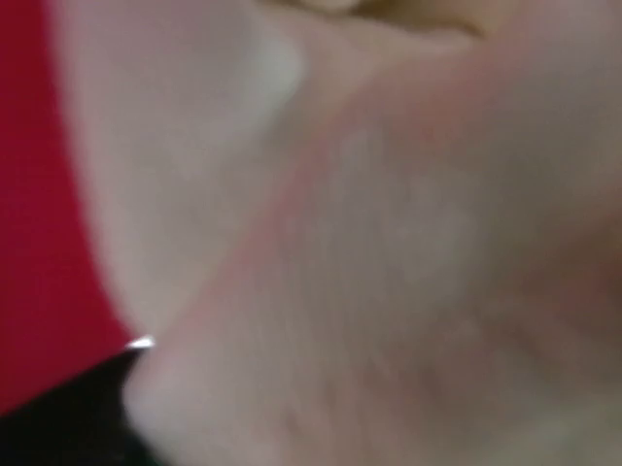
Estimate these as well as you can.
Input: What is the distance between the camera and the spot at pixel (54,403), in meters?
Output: It's about 0.031 m away.
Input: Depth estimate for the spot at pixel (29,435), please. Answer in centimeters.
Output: It's roughly 3.0 cm from the lens.
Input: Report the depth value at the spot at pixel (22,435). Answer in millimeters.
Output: Roughly 30 mm.
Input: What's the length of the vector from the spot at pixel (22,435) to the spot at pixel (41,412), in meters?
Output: Best guess: 0.002 m.
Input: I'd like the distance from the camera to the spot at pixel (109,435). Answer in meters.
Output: Estimated at 0.031 m.
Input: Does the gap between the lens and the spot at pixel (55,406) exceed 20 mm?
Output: yes
